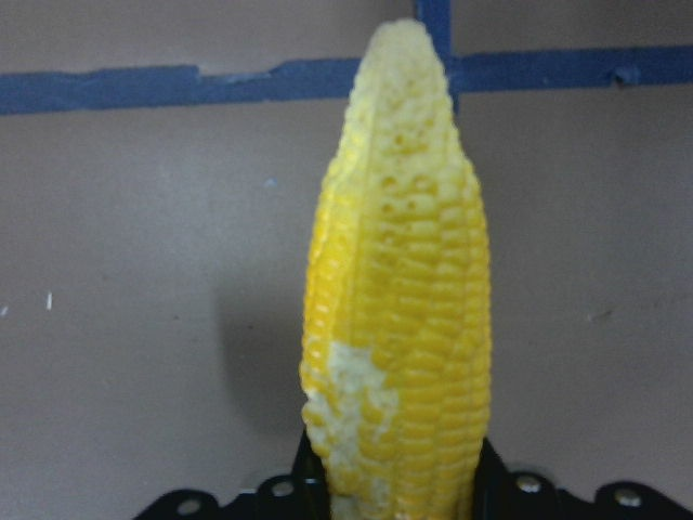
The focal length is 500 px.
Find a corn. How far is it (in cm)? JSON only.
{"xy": [395, 363], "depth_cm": 10.5}
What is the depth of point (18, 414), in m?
0.177
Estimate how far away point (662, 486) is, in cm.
19.6
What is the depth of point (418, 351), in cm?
10.5
